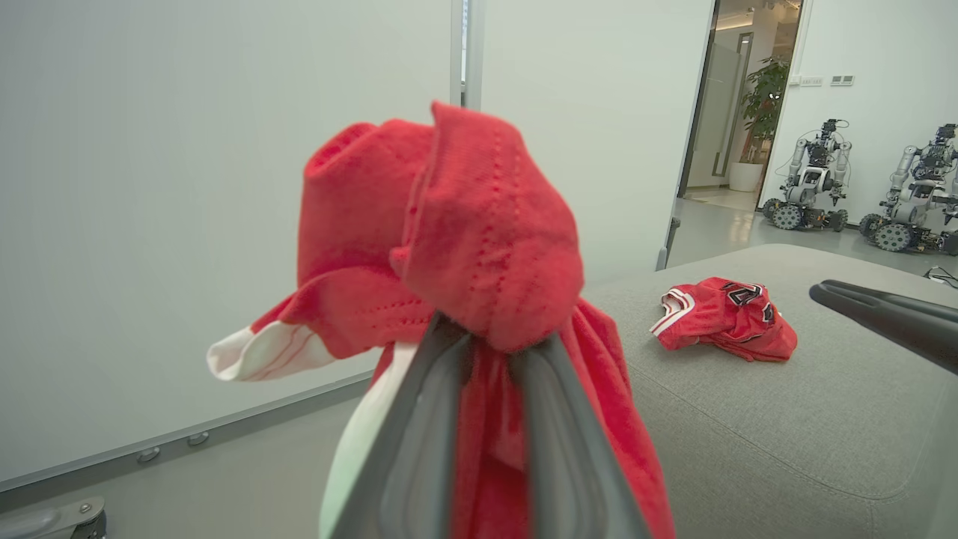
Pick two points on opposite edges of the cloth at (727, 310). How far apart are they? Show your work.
True size ~ 9.7 cm
Endpoints: (722, 348), (731, 281)
Apparent size = sqrt((731 - 722)**2 + (348 - 281)**2) = 68 px
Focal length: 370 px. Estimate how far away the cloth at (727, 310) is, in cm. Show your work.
Distance = focal length * true size / apparent size = 370 * 9.7 / 68 = 52.8 cm
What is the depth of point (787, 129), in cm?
343.6
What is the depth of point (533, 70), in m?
0.93
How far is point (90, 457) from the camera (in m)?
0.61
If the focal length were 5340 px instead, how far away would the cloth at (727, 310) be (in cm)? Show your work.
Distance = focal length * true size / apparent size = 5340 * 9.7 / 68 = 761.7 cm
